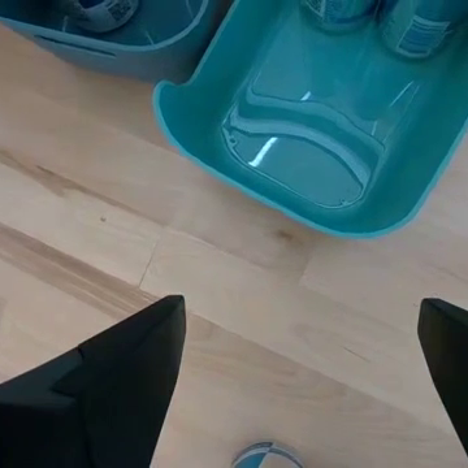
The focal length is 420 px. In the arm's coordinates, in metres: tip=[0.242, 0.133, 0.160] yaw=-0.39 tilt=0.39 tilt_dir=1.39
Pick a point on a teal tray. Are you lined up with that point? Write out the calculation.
Teal tray: at (324, 122)
Spot straight below the gripper: (301, 270)
Gap right in the image ≈ 0.016 m
Gap up in the image ≈ 0.098 m
Image right, in the arm's axes = (cos(yaw), sin(yaw)) = (cos(-0.39), sin(-0.39)) = (0.925, -0.380)
Image up, in the arm's axes = (-sin(yaw), cos(yaw)) = (0.380, 0.925)
Move = gap right × image right + gap up × image up = 0.016 × (0.925, -0.380) + 0.098 × (0.380, 0.925) = (0.052, 0.085) m
Target = tip + move = (0.242, 0.133) + (0.052, 0.085) = (0.294, 0.218) m
Distance to move = √(0.052² + 0.085²) = 0.100 m
Lined up (within 0.02 m)? 0.100 ≥ 0.02, so no
